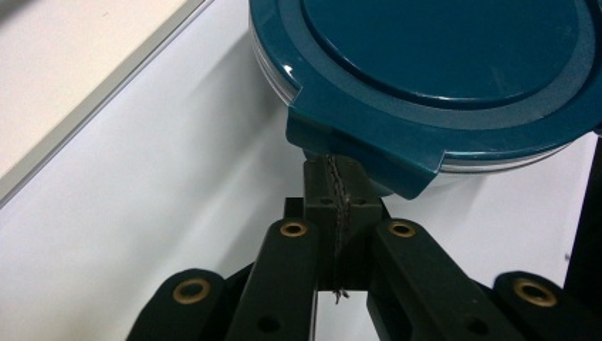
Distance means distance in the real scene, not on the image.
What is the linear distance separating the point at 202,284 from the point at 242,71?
0.154 metres

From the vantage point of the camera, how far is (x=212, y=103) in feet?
0.586

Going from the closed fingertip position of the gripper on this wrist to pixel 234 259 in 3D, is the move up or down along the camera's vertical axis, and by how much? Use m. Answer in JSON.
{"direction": "down", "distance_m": 0.034}

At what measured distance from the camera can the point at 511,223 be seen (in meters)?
0.154

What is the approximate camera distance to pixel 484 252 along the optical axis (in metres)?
0.148

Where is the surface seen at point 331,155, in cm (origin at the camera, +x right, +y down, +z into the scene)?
(0.9, -0.5, 9.2)

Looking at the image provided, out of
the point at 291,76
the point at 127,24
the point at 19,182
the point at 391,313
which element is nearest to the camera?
the point at 391,313

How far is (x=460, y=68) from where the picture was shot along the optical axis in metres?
0.092

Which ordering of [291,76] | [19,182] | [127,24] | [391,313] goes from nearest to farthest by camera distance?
[391,313], [291,76], [19,182], [127,24]

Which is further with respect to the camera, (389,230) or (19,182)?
(19,182)

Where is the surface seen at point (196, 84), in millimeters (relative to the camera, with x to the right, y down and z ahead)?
(-62, -52, 184)

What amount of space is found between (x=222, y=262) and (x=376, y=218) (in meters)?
0.094

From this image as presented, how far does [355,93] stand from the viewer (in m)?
0.089

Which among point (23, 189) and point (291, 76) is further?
point (23, 189)

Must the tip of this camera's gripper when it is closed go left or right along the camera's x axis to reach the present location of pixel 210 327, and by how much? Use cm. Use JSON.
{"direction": "left", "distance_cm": 2.5}

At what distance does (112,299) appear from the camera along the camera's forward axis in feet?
0.450

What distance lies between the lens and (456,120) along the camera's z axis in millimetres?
85

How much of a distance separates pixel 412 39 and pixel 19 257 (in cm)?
19.1

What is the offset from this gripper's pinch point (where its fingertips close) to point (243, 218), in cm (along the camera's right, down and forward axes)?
(-3.8, 1.6, 3.9)

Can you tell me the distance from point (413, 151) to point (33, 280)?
0.562 ft

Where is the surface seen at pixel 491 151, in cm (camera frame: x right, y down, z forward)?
(5.0, -0.5, 8.0)

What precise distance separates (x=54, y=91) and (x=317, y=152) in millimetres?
157

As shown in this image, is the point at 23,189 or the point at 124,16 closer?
the point at 23,189

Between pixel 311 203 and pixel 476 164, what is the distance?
4.6 cm

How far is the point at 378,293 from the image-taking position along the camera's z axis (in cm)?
7.4

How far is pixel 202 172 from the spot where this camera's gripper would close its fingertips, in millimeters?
78

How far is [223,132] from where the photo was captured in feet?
0.562
